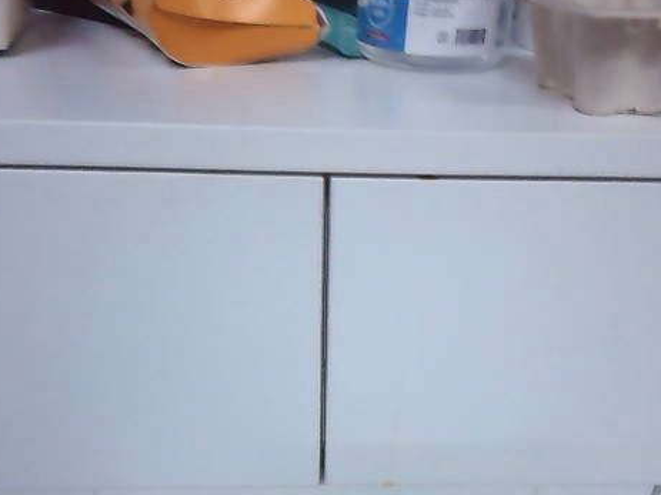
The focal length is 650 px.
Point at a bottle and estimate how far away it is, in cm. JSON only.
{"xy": [437, 26], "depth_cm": 32.7}
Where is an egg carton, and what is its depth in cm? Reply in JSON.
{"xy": [637, 49], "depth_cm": 26.8}
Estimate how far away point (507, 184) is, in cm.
27.3
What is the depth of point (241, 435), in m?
0.346
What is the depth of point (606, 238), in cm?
28.9
